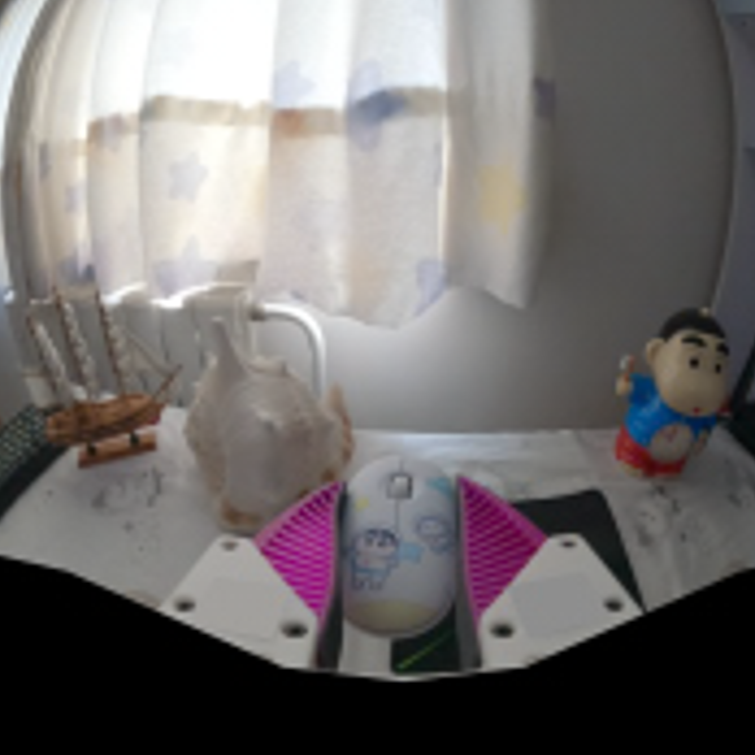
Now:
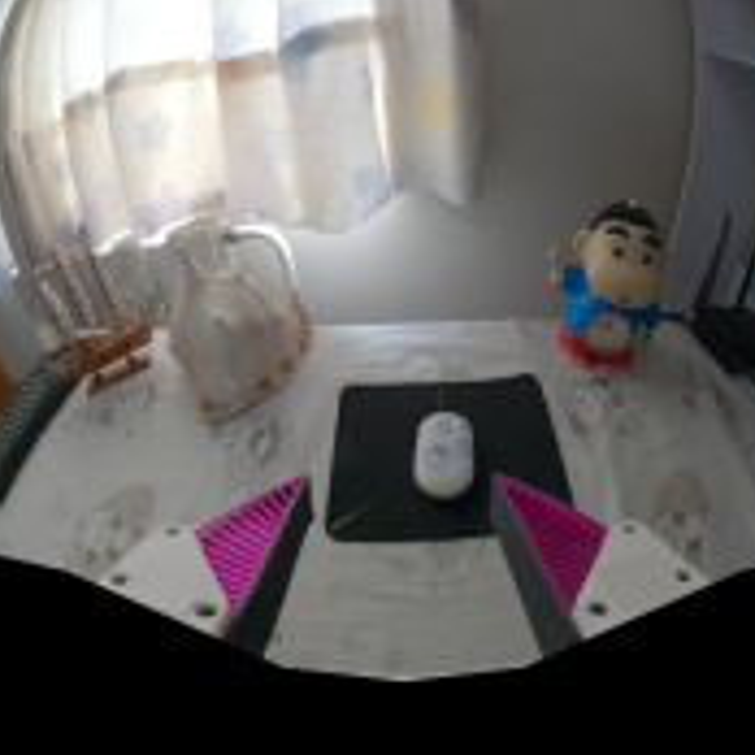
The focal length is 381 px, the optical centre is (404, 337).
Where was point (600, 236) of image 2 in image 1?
[676, 345]
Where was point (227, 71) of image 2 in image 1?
[284, 123]
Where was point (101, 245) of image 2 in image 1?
[109, 294]
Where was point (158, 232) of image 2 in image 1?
[175, 294]
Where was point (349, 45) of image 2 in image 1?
[427, 117]
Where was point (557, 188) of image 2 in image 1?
[605, 292]
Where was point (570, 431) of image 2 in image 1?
[638, 544]
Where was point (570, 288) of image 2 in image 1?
[638, 399]
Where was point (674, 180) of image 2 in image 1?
[710, 280]
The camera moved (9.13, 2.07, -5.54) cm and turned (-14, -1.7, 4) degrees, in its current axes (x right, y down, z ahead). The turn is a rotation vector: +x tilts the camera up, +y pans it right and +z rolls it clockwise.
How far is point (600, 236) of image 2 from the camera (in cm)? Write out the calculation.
Same point in image 1: (676, 345)
Lens distortion: too large to triangulate
Depth by eye ~ 38.9 cm
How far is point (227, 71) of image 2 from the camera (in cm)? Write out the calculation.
Same point in image 1: (284, 123)
Lens distortion: too large to triangulate
Depth by eye ~ 42.7 cm
